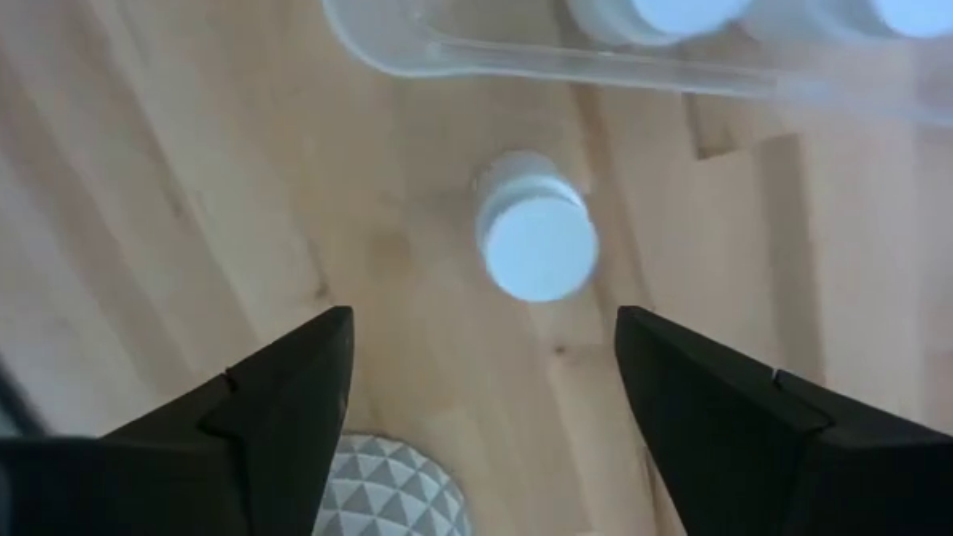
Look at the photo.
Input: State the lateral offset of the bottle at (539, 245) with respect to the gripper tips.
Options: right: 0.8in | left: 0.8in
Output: right: 0.8in
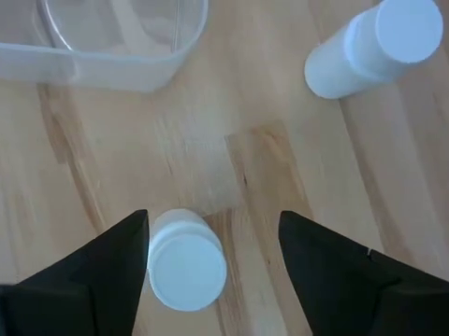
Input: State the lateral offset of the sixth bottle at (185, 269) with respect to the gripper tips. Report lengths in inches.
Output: Left: 0.4in.
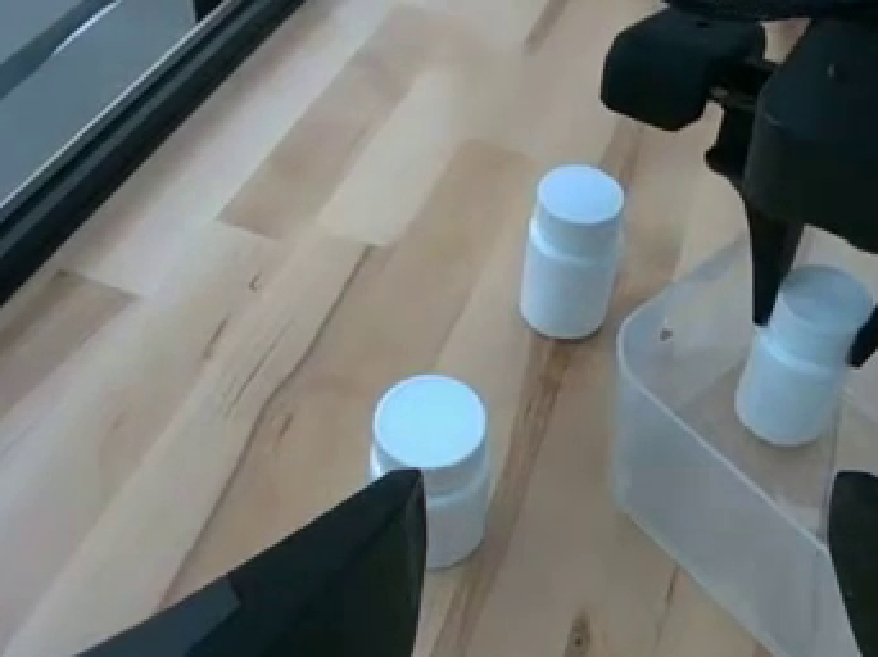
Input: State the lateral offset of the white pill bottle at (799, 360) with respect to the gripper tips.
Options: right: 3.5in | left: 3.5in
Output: right: 3.5in
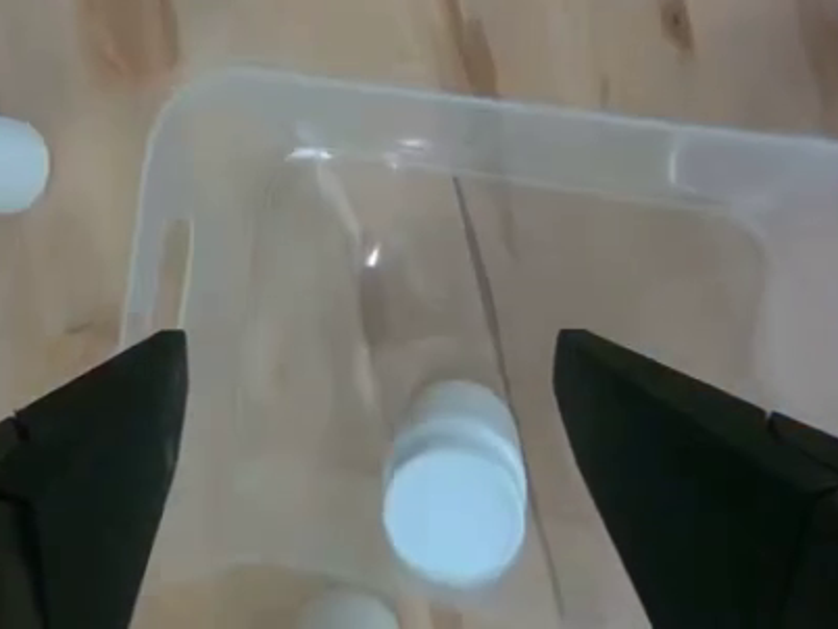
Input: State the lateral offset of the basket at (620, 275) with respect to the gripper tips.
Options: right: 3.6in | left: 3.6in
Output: right: 3.6in
